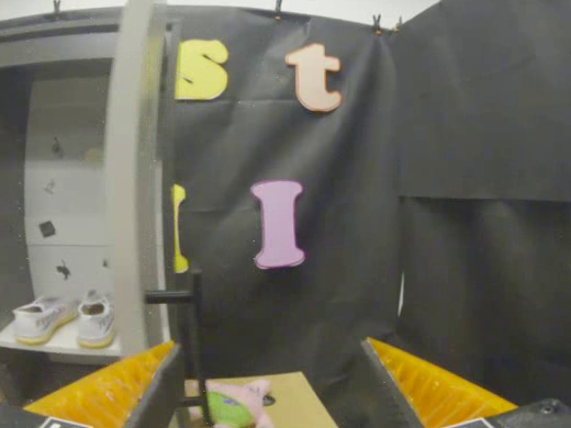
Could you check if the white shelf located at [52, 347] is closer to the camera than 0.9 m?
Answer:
Yes.
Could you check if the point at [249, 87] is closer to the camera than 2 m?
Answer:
Yes.
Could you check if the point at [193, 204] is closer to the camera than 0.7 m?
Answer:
No.
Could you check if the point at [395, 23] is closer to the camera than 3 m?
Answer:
Yes.
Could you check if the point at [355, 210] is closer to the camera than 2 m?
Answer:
Yes.
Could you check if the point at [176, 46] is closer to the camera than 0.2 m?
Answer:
No.
